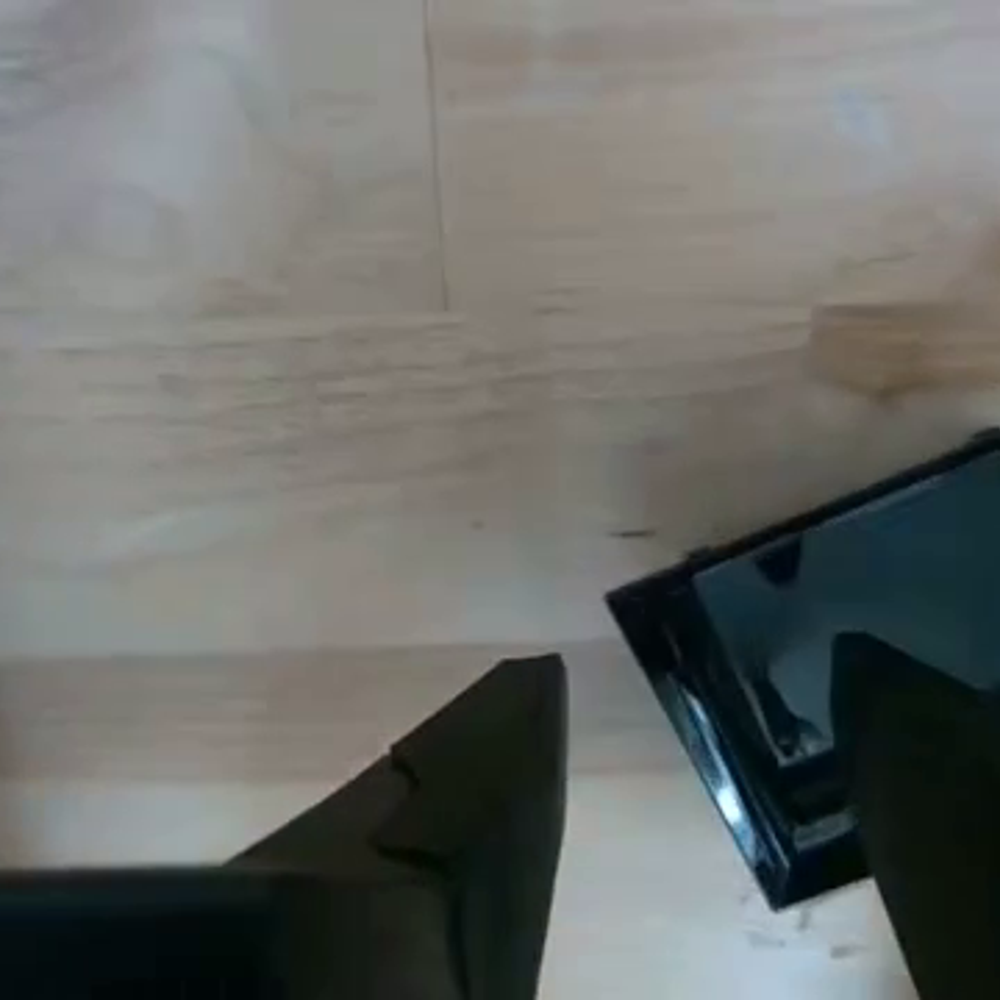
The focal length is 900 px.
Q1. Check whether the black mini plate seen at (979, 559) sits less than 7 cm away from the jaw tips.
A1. Yes.

